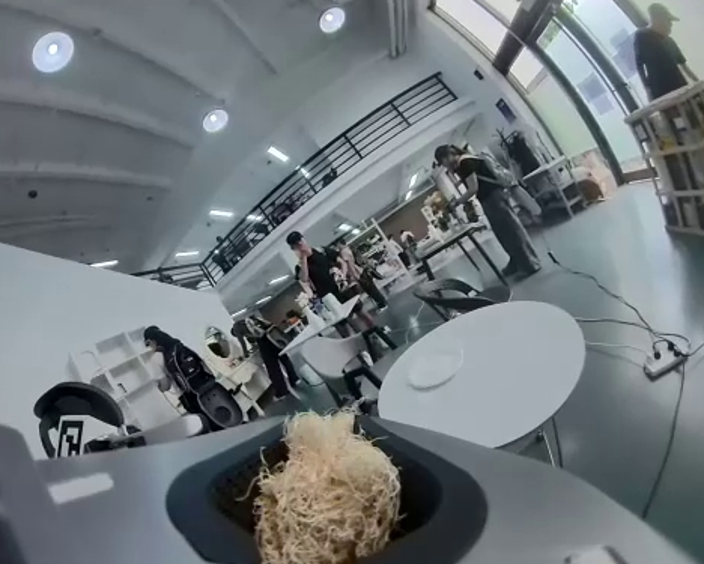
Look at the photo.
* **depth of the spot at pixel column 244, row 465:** 6.0cm.
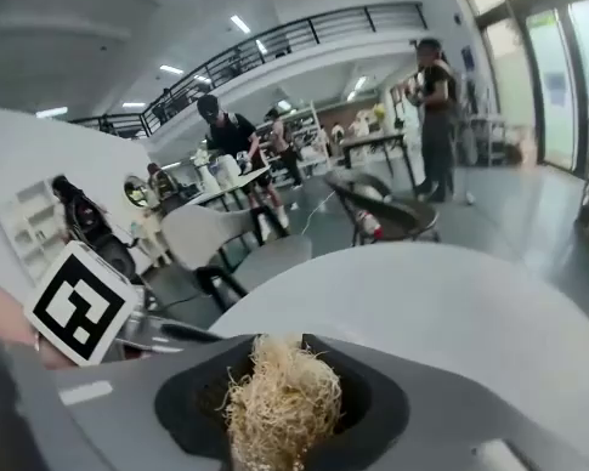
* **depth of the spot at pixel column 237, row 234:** 96.1cm.
